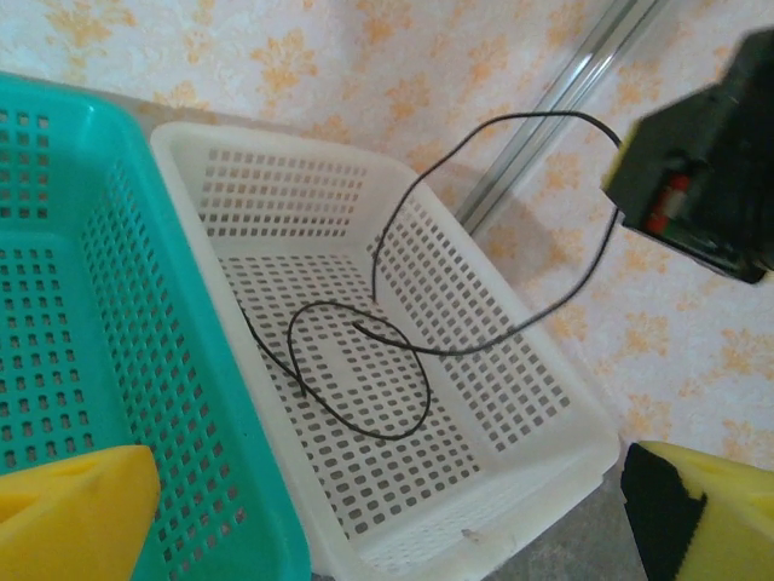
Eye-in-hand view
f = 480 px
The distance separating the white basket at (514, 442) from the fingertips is 13.3 inches.
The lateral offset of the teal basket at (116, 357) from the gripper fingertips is 6.7 inches left.
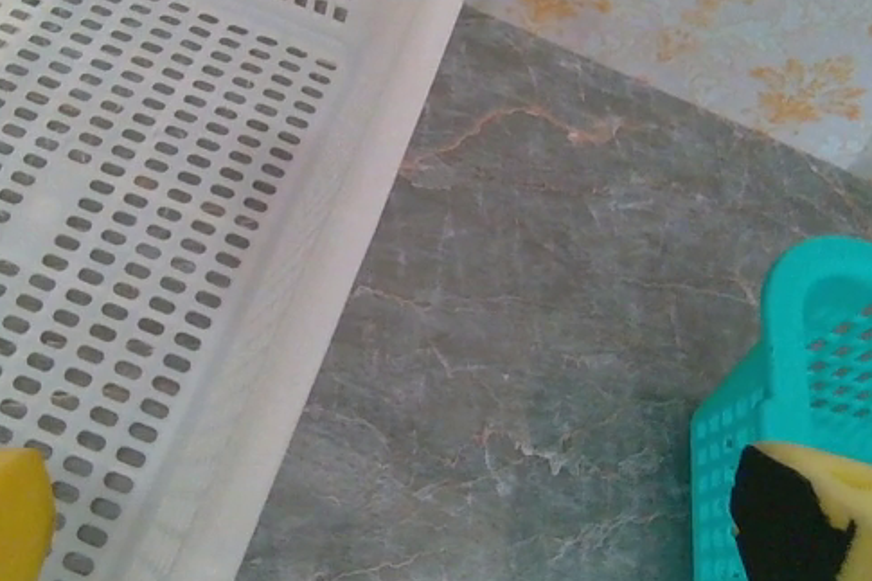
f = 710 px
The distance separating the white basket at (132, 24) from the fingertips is 12.3 inches.
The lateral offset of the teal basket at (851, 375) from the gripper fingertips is 7.6 inches right.
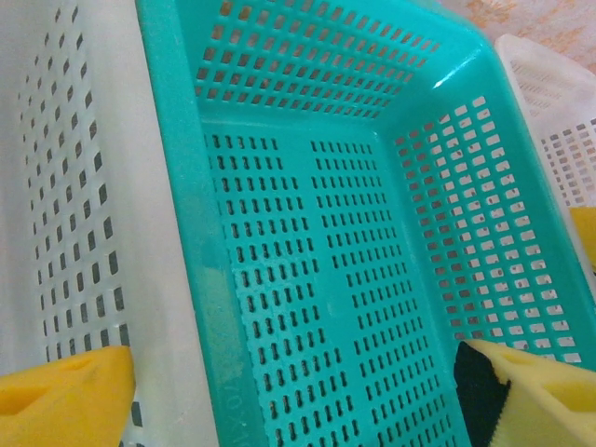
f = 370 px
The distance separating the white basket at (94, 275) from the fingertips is 2.6 inches.
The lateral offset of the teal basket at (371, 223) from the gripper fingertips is 2.3 inches right.
